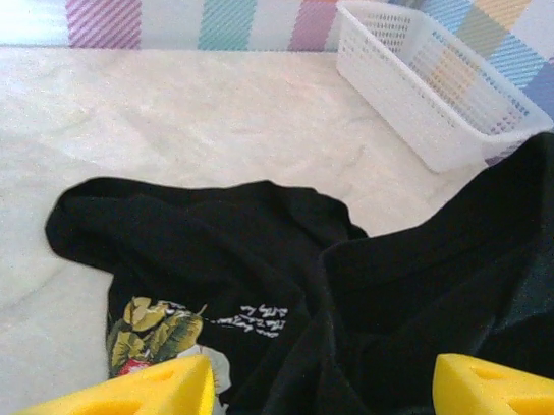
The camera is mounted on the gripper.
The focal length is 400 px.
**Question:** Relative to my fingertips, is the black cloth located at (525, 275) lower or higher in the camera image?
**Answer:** higher

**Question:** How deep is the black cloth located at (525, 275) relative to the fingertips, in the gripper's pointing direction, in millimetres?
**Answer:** 16

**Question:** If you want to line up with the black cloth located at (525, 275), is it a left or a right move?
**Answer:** right

